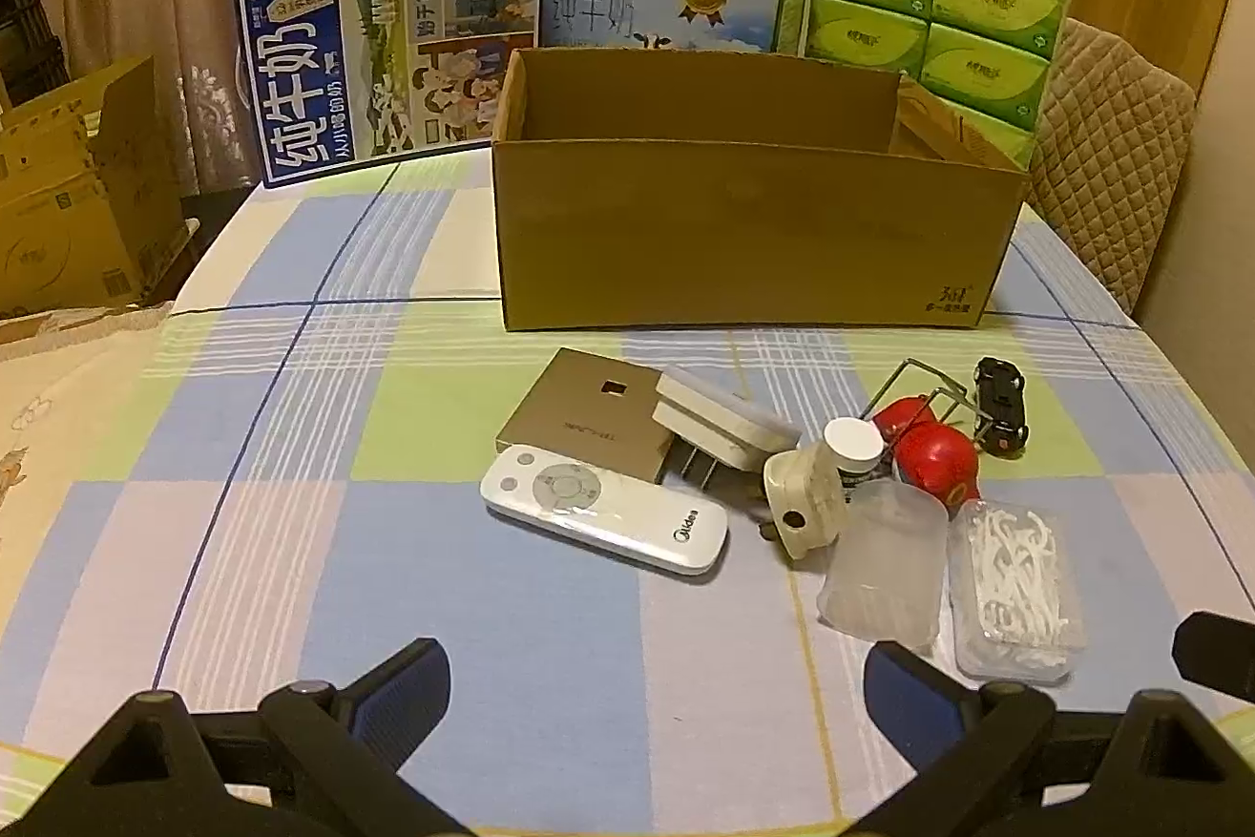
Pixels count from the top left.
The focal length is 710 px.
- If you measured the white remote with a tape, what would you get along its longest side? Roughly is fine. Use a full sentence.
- At full length, the white remote measures close to 12 cm.
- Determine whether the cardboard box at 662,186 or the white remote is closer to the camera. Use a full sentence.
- Comparing the cardboard box at 662,186 and the white remote, the smaller distance from the camera belongs to the white remote.
